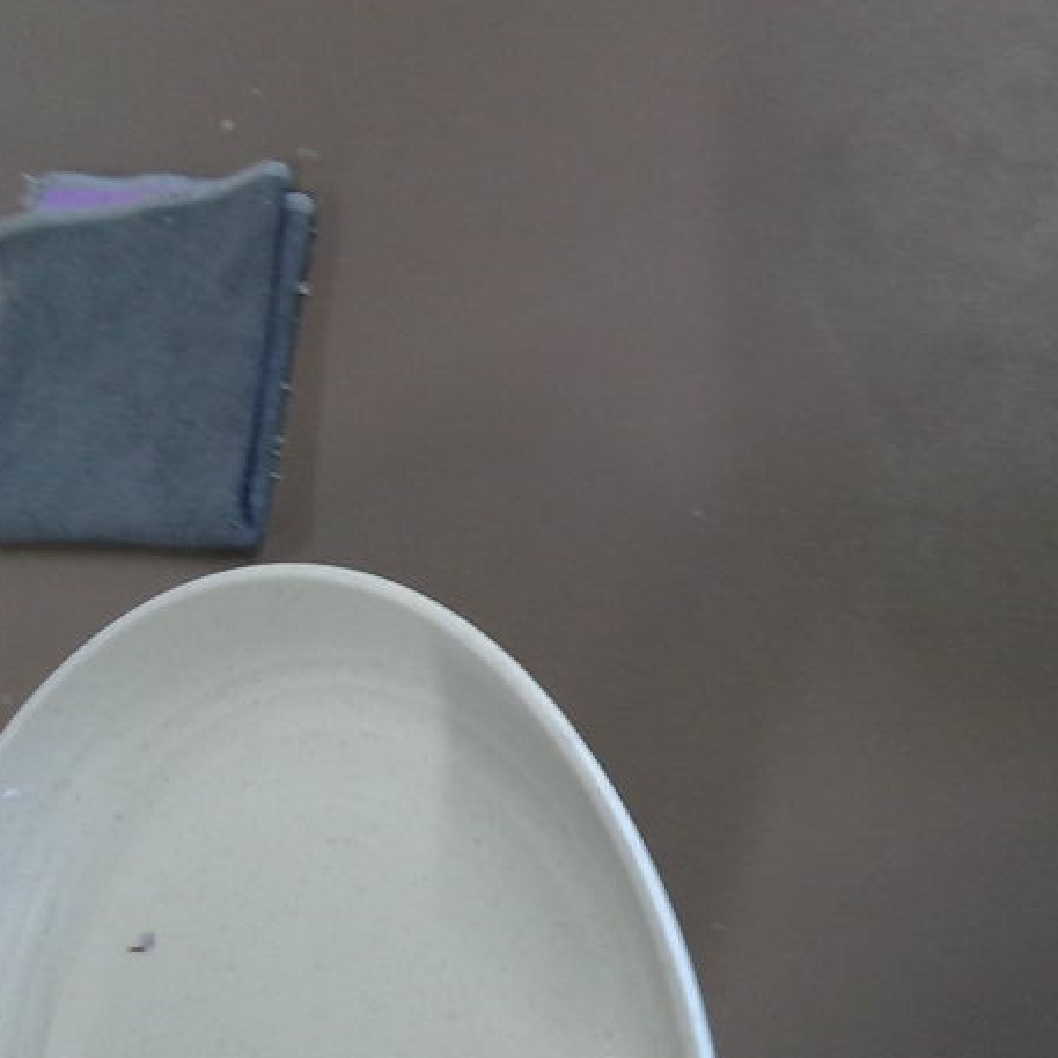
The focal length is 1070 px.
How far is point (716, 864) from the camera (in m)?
0.27
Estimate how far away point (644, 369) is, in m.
0.30
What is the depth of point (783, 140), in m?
0.30
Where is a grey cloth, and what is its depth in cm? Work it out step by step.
Position in the image: (121, 417)
Opposite edges: (111, 541), (144, 177)
Size in pixels = √((144 - 111)² + (541 - 177)²) = 365 px
Real size ≈ 12.7 cm
Distance from the camera = focal length · real size / size in pixels = 1070 · 12.7 / 365 = 37.2 cm
